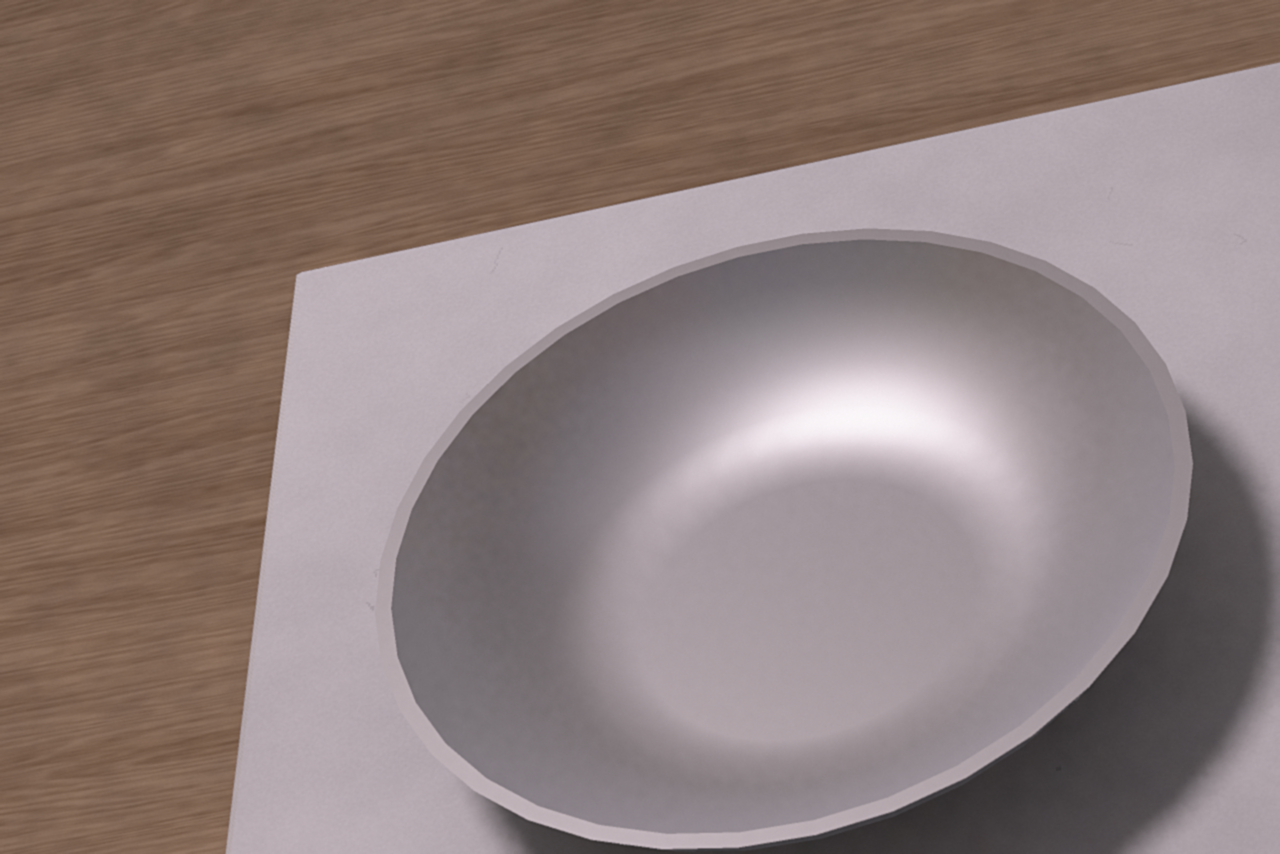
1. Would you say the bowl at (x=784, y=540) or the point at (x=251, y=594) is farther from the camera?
The point at (x=251, y=594)
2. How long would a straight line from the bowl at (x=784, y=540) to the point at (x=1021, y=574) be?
4.7cm
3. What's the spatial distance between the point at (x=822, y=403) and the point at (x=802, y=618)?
5.1cm
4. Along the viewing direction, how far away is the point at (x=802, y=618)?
59.4cm
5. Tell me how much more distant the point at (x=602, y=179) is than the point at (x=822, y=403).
156.8cm
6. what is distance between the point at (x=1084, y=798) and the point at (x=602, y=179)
166.0cm
